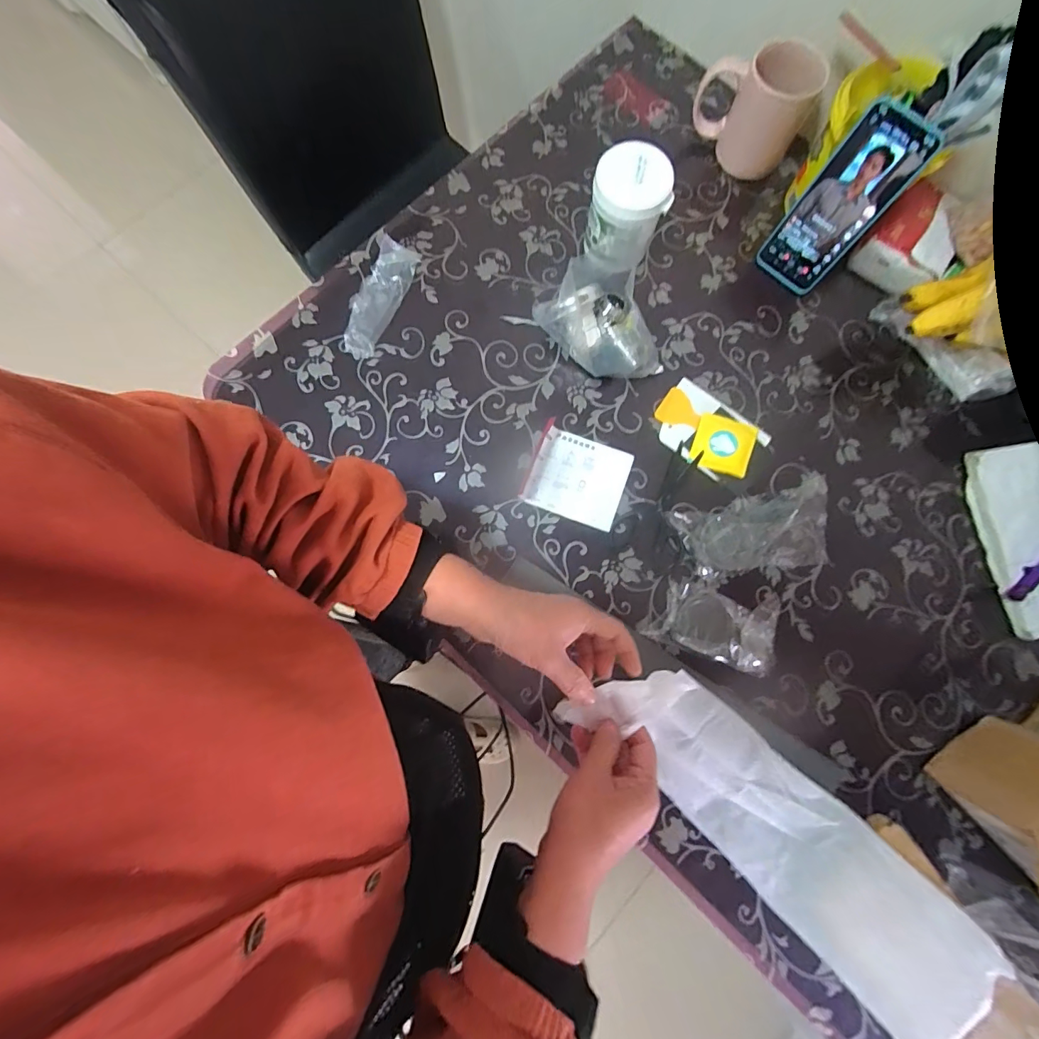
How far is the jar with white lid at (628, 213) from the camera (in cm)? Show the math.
Opposite edges: (638, 139), (619, 270)
Physical span across the line of sight ~ 15.5 cm
Span in the image = sqrt((638 - 619)**2 + (270 - 139)**2) = 132 px
Focal length ~ 450 px
Depth = focal length * physical span / span in the image = 450 * 15.5 / 132 = 52.8 cm
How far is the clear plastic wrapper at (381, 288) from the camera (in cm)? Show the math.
Opposite edges: (401, 244), (354, 359)
Physical span across the line of sight ~ 15.3 cm
Span in the image = sqrt((401 - 354)**2 + (359 - 244)**2) = 124 px
Depth = focal length * physical span / span in the image = 450 * 15.3 / 124 = 55.5 cm
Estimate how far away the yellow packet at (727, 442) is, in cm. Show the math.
Opposite edges: (693, 435), (751, 456)
Physical span across the line of sight ~ 7.2 cm
Span in the image = sqrt((751 - 693)**2 + (456 - 435)**2) = 62 px
Depth = focal length * physical span / span in the image = 450 * 7.2 / 62 = 52.3 cm
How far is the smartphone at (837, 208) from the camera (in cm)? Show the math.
Opposite edges: (916, 111), (777, 283)
Physical span across the line of sight ~ 24.9 cm
Span in the image = sqrt((916 - 777)**2 + (283 - 111)**2) = 221 px
Depth = focal length * physical span / span in the image = 450 * 24.9 / 221 = 50.7 cm
